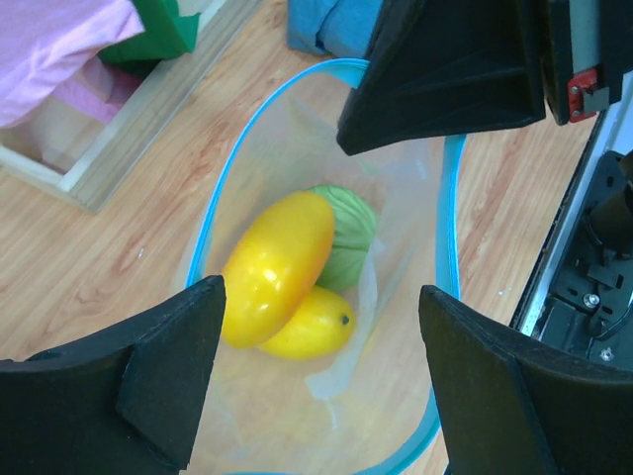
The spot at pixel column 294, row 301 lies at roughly 9.5 in from the camera.
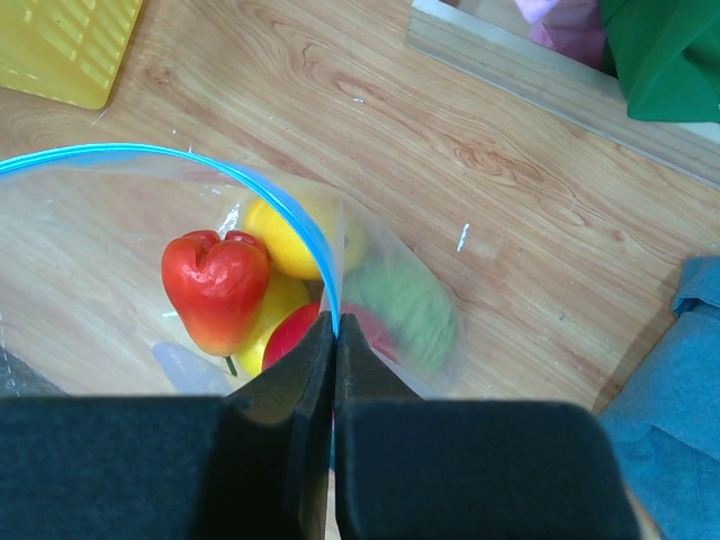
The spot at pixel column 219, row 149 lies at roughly 15.4 in from the camera.
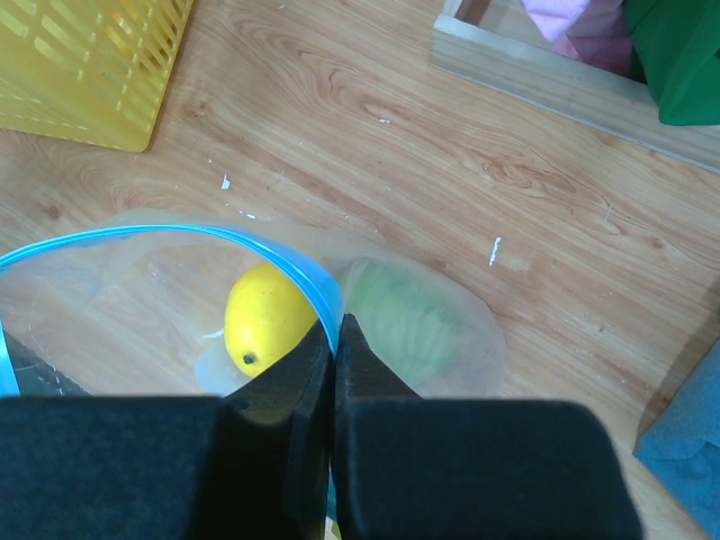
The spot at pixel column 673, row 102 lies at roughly 11.7 in from the camera.
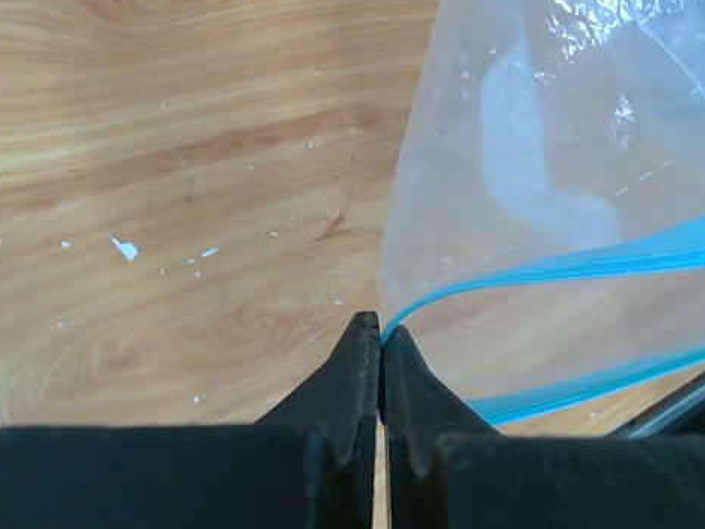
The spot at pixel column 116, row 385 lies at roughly 11.8 in from the camera.
